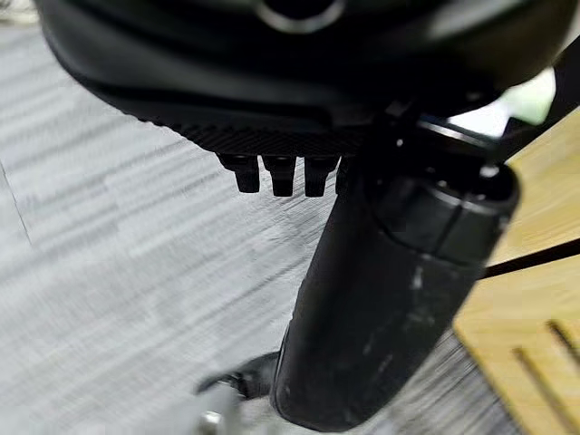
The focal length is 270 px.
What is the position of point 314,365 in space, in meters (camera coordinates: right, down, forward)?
(0.003, 0.037, 0.074)

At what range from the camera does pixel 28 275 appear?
0.57 meters

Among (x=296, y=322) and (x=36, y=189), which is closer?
(x=296, y=322)

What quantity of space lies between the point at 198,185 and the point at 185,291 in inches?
10.23

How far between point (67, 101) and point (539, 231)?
1062 millimetres

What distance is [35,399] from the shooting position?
19.14 inches

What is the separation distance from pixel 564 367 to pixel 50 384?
32.37 inches

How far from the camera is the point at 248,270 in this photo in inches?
24.05

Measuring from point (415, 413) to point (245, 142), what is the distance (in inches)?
25.38

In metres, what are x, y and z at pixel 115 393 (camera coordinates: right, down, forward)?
(-0.347, 0.304, 0.503)

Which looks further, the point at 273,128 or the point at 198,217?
the point at 198,217

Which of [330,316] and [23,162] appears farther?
[23,162]

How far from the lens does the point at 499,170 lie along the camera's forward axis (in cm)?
4.9

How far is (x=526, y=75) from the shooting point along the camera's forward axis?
1.93 inches

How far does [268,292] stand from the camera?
59.6 centimetres

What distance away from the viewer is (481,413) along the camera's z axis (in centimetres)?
54.9

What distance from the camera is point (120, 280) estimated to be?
1.904 feet

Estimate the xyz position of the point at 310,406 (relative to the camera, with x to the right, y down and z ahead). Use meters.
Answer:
(0.002, 0.053, 0.082)

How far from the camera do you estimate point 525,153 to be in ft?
0.86

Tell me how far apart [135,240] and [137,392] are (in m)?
0.30
